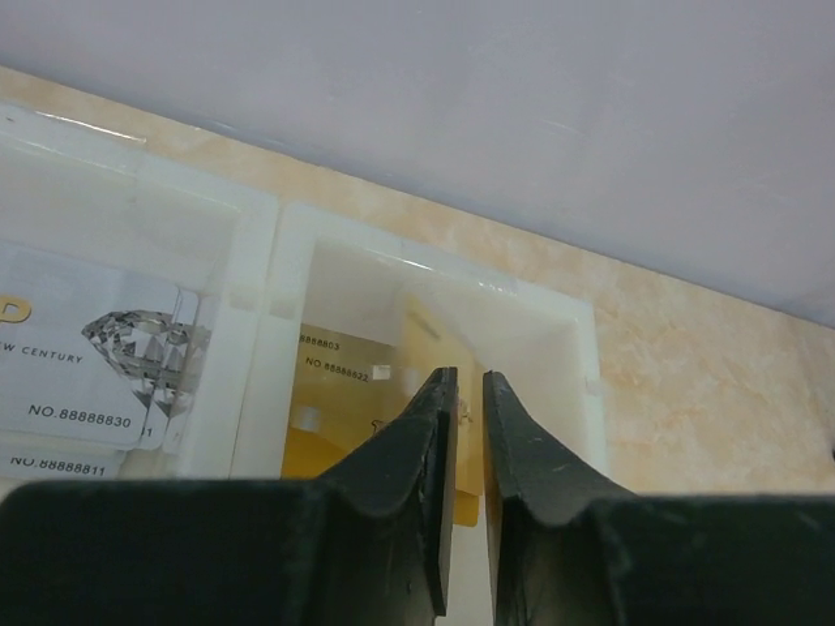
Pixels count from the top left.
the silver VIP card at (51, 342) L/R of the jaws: Left
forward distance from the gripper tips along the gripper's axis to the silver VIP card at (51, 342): 0.015 metres
